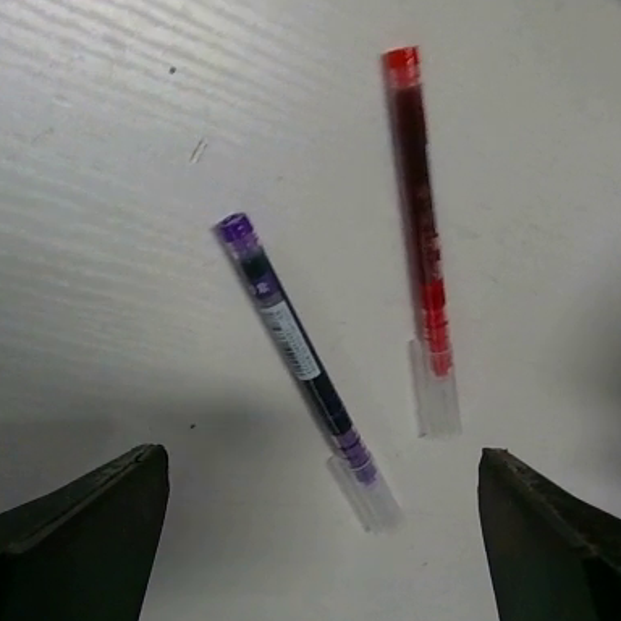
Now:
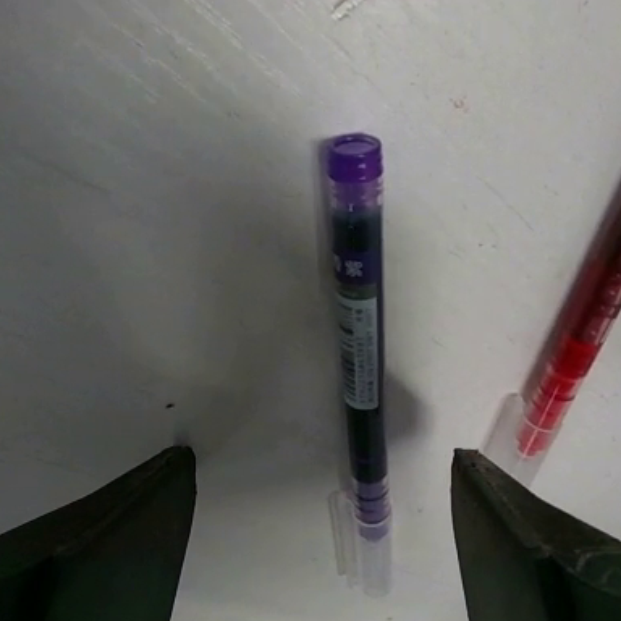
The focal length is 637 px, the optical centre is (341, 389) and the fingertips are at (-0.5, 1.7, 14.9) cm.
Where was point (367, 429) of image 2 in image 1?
[321, 390]
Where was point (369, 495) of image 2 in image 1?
[347, 444]
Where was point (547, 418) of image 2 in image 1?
[439, 343]
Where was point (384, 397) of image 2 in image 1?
[322, 364]
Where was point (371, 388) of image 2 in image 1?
[310, 361]
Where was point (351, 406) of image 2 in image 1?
[303, 380]
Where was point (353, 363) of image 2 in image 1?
[290, 348]
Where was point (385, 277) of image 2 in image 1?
[284, 287]
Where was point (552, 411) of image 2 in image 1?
[439, 337]
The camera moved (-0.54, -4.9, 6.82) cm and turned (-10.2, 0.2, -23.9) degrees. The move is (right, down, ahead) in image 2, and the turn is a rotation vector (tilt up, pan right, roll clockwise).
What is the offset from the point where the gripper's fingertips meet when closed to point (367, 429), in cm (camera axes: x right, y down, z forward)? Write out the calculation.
Same point in image 1: (321, 390)
Lens distortion: small
With the camera's turn undone = (321, 390) rotated by (10.2, -0.2, 23.9) degrees = (343, 270)
Parallax in y = 270 - 429 = -159 px
Pixels from centre = 270 - 389 = -119 px
Depth = (focal length × move down - pixels from centre × move ahead) / parallax = (637 × (-4.9) - (-119) × 6.82) / (-159) = (-3121.3 - (-811.58)) / (-159) = -2309.72 / (-159) = 14.5 cm
Right of the camera = (x - centre x) × depth / focal length = (367 - 341) × 14.5 / 637 = 0.6 cm
Down from the camera = (y - centre y) × depth / focal length = (429 - 389) × 14.5 / 637 = 0.9 cm
Offset = (right, down, depth) - fingertips = (0.6, 0.9, 14.5) - (-0.5, 1.7, 14.9) = (1.1, -0.8, -0.4) cm
Between the fingers? yes
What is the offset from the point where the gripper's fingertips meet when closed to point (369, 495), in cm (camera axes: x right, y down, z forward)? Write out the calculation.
Same point in image 1: (347, 444)
Lens distortion: small
With the camera's turn undone = (347, 444) rotated by (10.2, -0.2, 23.9) degrees = (345, 331)
Parallax in y = 331 - 495 = -164 px
Pixels from centre = 331 - 389 = -58 px
Depth = (focal length × move down - pixels from centre × move ahead) / parallax = (637 × (-4.9) - (-58) × 6.82) / (-164) = (-3121.3 - (-395.56)) / (-164) = -2725.74 / (-164) = 16.6 cm
Right of the camera = (x - centre x) × depth / focal length = (369 - 341) × 16.6 / 637 = 0.7 cm
Down from the camera = (y - centre y) × depth / focal length = (495 - 389) × 16.6 / 637 = 2.8 cm
Offset = (right, down, depth) - fingertips = (0.7, 2.8, 16.6) - (-0.5, 1.7, 14.9) = (1.2, 1.1, 1.7) cm
Between the fingers? no
